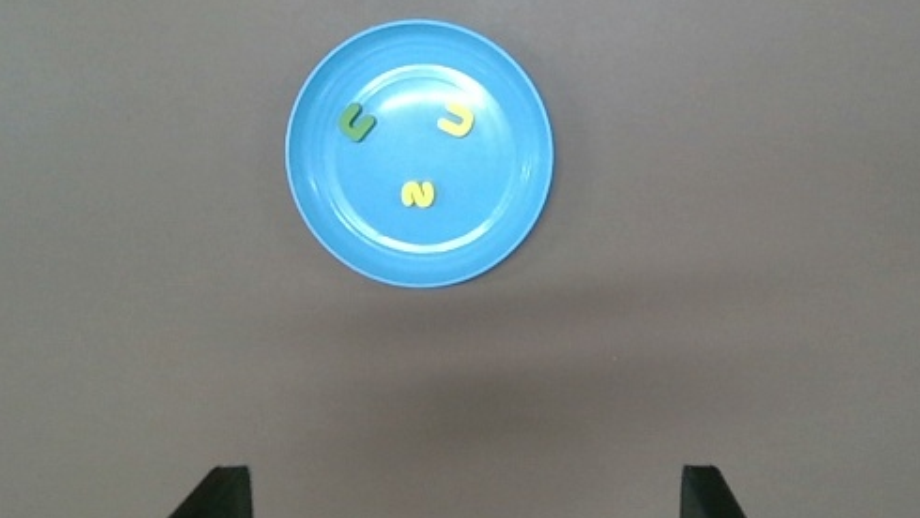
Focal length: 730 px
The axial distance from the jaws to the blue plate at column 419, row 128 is 16 inches.
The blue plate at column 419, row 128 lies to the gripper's left.
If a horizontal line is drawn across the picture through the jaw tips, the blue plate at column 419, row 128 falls above it.
